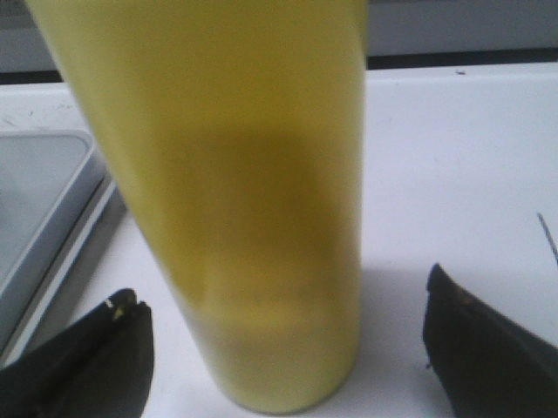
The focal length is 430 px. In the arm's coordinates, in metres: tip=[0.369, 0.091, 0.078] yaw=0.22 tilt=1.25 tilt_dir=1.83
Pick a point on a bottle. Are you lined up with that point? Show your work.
Bottle: pixel (235, 200)
Where the gripper would land if lowered straight down: (287, 316)
Gap right in the picture: about -0.005 m
Gap up in the picture: about -0.003 m
Picture right, in the arm's axes = (cos(yaw), sin(yaw)) = (cos(0.22), sin(0.22)) = (0.976, 0.218)
Picture up, in the arm's axes = (-sin(yaw), cos(yaw)) = (-0.218, 0.976)
Move = gap right * picture right + gap up * picture up = -0.005 * (0.976, 0.218) + (-0.003) * (-0.218, 0.976) = (-0.004, -0.004) m
Goal = tip + move = (0.369, 0.091) + (-0.004, -0.004) = (0.365, 0.087) m
Length of the move = sqrt((-0.004)^2 + (-0.004)^2) = 0.006 m
Lined up (within 0.02 m)? 0.006 < 0.02, so yes
